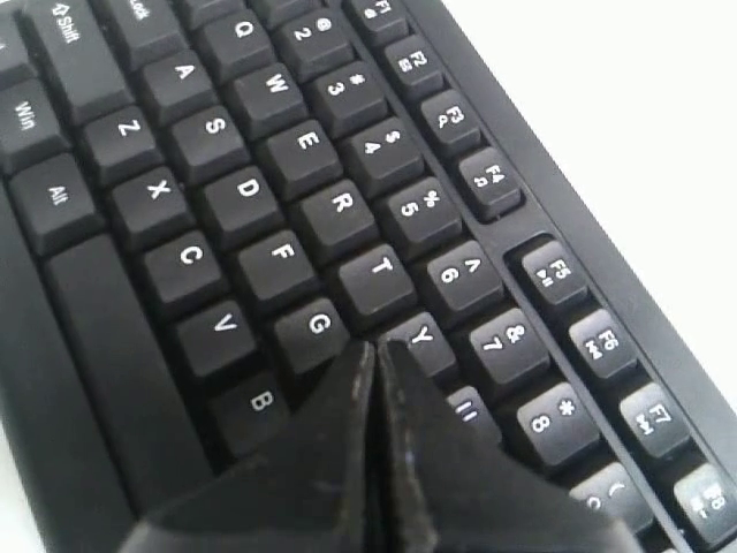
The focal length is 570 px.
Work out how the tool tip must move in its own frame to touch the keyboard at 251,187. I need it in cm. Answer in a sentence.
That's 2.9 cm to the left, 4.1 cm up and 3.4 cm forward.
